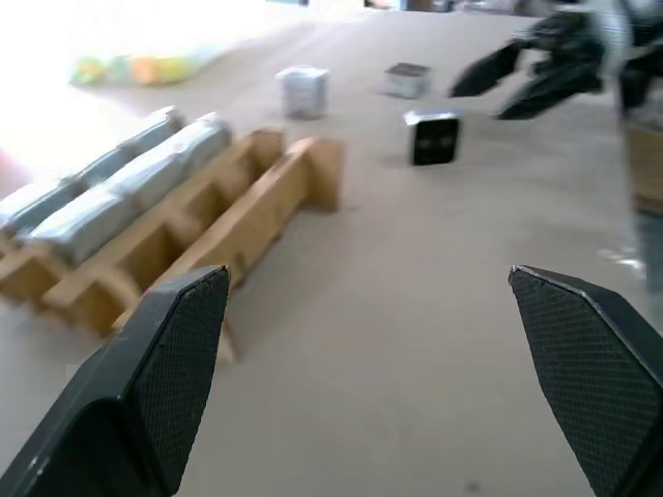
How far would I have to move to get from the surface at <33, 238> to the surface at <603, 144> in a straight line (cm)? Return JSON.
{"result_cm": 40.3}
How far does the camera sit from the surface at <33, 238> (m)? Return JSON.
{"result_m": 0.198}
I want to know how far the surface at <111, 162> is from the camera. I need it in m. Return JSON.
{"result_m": 0.266}
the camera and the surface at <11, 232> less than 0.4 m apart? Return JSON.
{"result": true}
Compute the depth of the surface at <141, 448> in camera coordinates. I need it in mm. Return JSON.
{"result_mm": 61}
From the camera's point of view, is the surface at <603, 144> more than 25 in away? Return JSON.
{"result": false}
